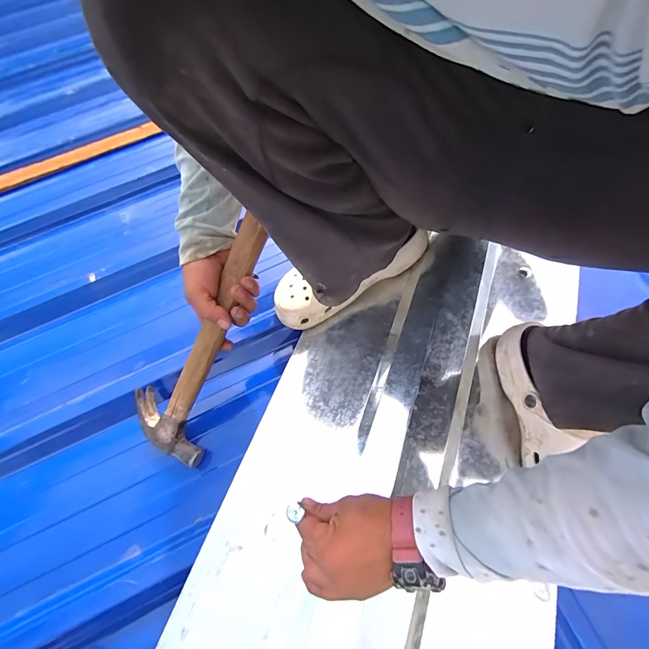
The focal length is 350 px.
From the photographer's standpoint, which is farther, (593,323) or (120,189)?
(120,189)

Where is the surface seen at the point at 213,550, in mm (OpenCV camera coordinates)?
(-126, 257, 397)

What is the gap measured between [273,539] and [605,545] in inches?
12.52

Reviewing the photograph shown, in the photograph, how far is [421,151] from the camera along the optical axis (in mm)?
295

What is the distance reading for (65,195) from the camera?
0.79 meters

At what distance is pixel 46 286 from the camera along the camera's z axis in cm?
65.0

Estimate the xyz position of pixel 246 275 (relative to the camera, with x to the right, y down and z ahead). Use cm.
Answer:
(-10.0, -6.3, 44.5)

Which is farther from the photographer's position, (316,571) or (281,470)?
(281,470)

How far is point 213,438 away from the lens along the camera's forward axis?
0.51 metres

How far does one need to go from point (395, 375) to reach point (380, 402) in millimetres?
40

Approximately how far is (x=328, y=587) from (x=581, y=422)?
298 millimetres

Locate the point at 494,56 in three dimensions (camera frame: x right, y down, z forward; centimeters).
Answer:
(9.7, -15.3, 19.9)

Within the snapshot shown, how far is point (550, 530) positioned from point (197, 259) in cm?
42.8

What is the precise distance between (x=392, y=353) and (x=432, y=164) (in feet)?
0.84

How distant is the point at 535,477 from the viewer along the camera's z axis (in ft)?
0.85

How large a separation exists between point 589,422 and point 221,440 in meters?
0.45

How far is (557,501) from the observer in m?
0.23

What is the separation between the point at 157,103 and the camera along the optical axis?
9.09 inches

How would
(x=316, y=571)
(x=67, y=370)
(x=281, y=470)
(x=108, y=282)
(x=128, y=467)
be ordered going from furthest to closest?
(x=108, y=282) → (x=67, y=370) → (x=128, y=467) → (x=281, y=470) → (x=316, y=571)

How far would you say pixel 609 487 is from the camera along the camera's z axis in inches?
8.29

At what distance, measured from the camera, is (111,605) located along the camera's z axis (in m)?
0.39

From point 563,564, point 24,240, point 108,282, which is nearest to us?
point 563,564

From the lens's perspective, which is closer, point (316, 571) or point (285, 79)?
point (285, 79)
